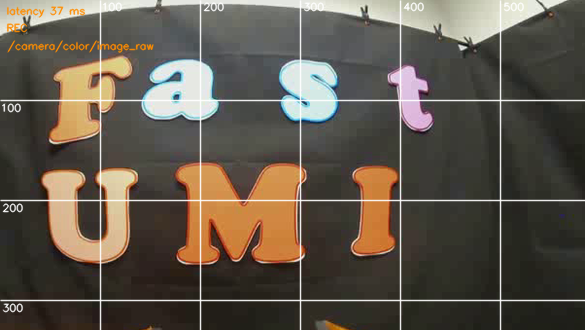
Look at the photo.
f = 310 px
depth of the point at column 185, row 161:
35.2 in
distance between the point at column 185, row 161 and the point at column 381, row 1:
55.1 in
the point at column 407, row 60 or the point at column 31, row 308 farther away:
The point at column 407, row 60
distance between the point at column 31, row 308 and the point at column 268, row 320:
32.1 in
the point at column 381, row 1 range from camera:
55.8 in
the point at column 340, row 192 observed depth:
39.3 in
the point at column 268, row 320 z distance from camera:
32.9 in
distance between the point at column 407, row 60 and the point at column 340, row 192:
30.5 in
